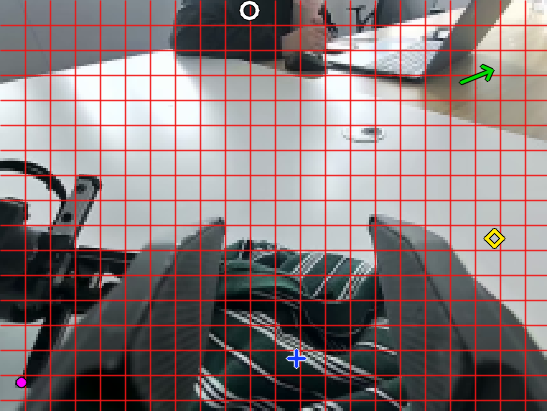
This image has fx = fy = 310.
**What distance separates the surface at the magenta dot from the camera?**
Roughly 185 millimeters

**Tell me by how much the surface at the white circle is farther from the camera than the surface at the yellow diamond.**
Roughly 587 millimeters

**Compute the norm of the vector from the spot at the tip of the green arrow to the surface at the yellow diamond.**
Roughly 539 millimeters

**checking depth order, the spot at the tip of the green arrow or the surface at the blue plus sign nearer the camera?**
The surface at the blue plus sign

